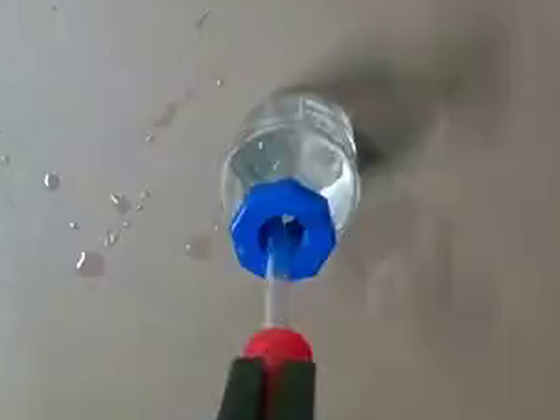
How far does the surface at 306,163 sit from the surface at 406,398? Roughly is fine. Looks like 19 cm.
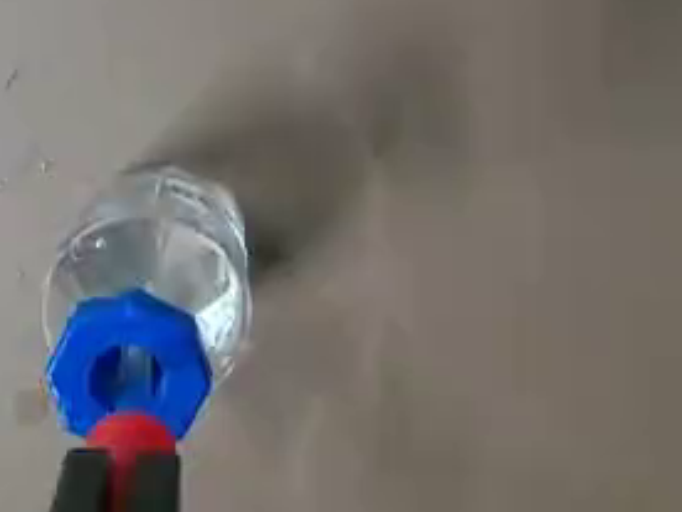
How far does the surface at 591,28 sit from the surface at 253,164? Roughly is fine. Looks like 11 cm.
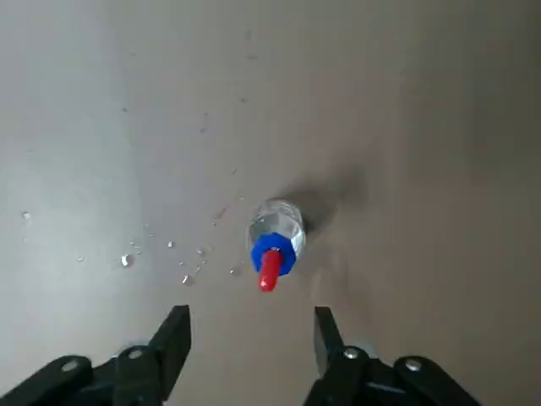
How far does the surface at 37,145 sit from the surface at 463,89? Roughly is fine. Looks like 45 cm.
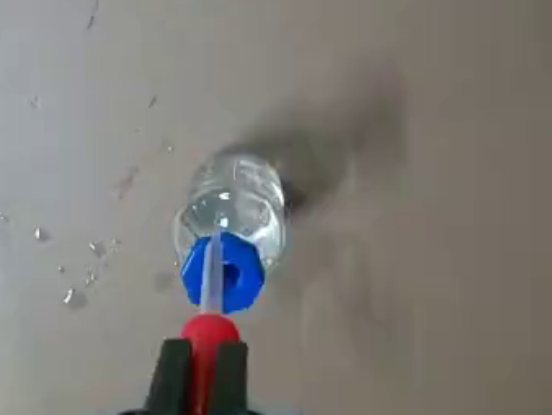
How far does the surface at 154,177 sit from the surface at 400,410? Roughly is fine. Looks like 23 cm.
